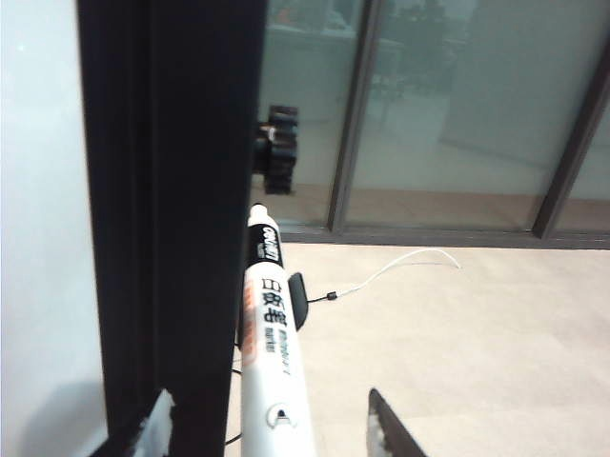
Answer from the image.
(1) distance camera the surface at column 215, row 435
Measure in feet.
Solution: 0.4 ft
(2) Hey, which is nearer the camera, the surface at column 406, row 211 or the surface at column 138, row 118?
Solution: the surface at column 138, row 118
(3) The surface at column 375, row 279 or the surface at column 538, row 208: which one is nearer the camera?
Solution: the surface at column 375, row 279
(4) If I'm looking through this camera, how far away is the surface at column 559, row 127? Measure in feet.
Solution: 5.9 ft
